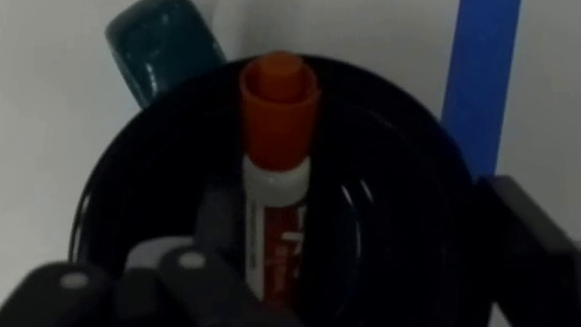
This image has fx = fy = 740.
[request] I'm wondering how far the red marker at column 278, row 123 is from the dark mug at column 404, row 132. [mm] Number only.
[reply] 37
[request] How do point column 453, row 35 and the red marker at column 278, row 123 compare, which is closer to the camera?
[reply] red marker at column 278, row 123
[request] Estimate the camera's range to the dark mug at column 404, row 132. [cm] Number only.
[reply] 18.7
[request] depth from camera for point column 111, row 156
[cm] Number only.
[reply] 17.5
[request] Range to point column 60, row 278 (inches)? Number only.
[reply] 4.5
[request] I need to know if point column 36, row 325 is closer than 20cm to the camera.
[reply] yes
